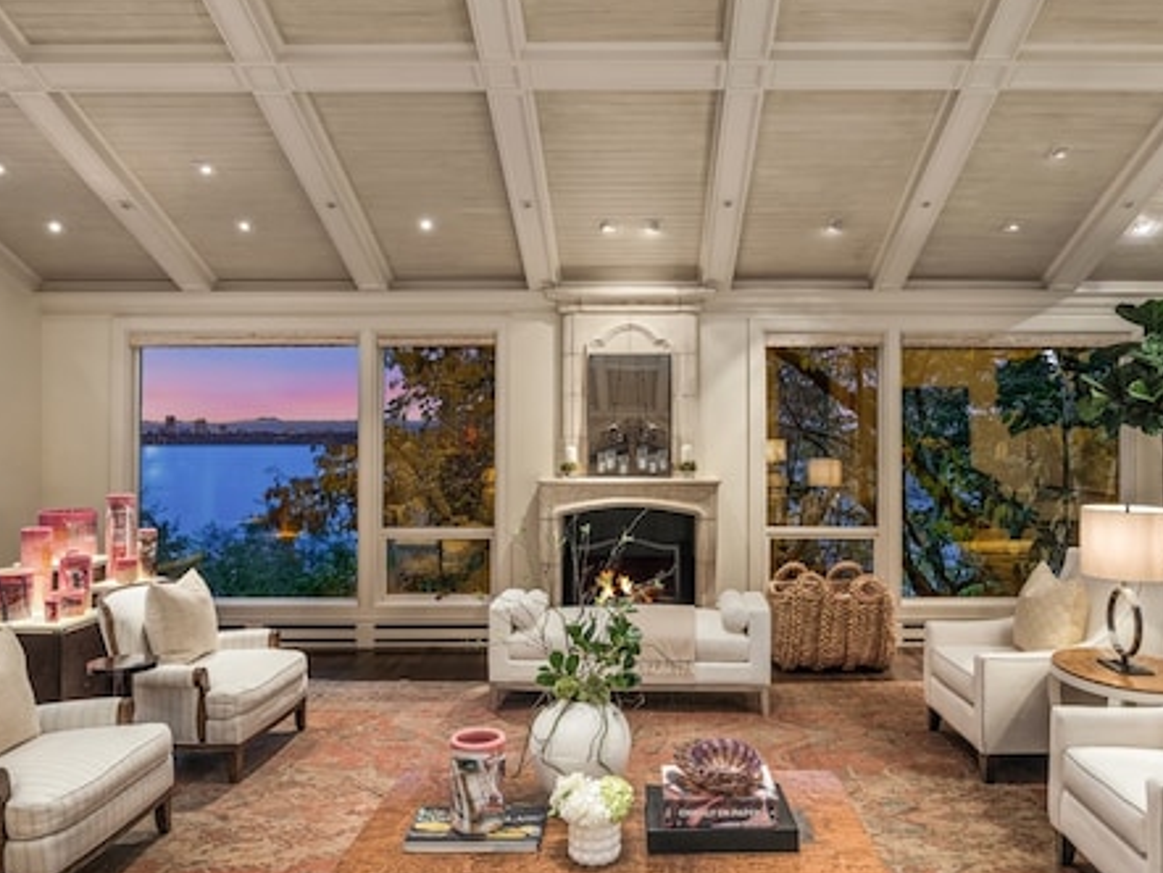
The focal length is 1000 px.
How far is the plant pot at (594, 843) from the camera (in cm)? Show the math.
Opposite edges: (566, 846), (622, 846)
Actual span ~ 15.3 cm
Span in pixels = 622 - 566 = 56 px
Depth = focal length * actual span / span in pixels = 1000 * 15.3 / 56 = 273.2 cm
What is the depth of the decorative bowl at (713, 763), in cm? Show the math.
Opposite edges: (673, 765), (764, 765)
Actual span ~ 27.5 cm
Span in pixels = 764 - 673 = 91 px
Depth = focal length * actual span / span in pixels = 1000 * 27.5 / 91 = 302.2 cm
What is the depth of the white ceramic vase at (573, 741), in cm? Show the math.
Opposite edges: (526, 747), (632, 747)
Actual span ~ 32.5 cm
Span in pixels = 632 - 526 = 106 px
Depth = focal length * actual span / span in pixels = 1000 * 32.5 / 106 = 306.6 cm
